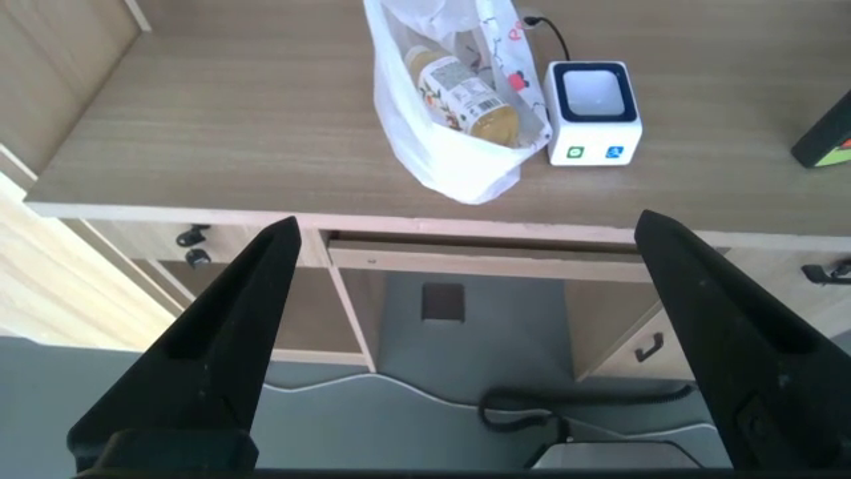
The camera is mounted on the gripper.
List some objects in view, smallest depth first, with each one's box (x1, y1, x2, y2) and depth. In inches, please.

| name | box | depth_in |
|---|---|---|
| bottle with gold cap | [406, 47, 520, 146] | 19.1 |
| white plastic bag | [364, 0, 552, 204] | 21.0 |

